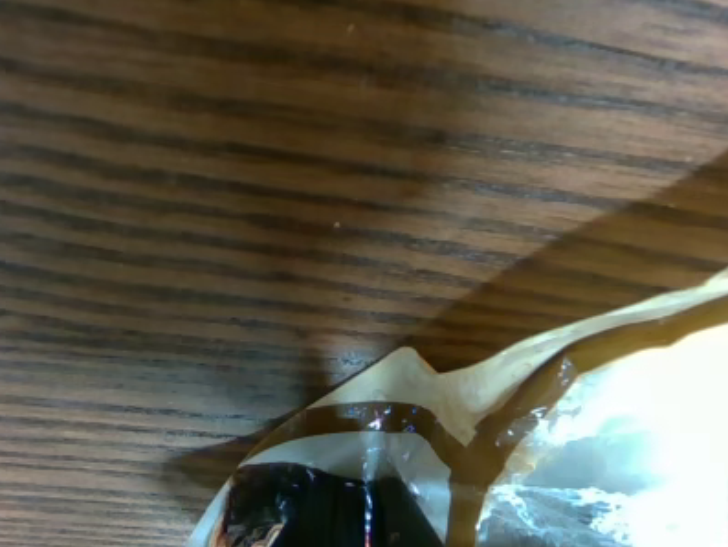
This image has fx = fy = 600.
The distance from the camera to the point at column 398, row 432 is 0.086 meters.
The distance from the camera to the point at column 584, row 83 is 0.063 meters.
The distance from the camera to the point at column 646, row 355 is 0.080 meters.
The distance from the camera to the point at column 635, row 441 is 0.088 meters.
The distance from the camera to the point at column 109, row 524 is 0.097 meters.
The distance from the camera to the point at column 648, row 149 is 0.067 meters.
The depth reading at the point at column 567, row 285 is 0.075 meters.
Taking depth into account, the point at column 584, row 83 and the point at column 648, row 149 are 0.011 meters apart.
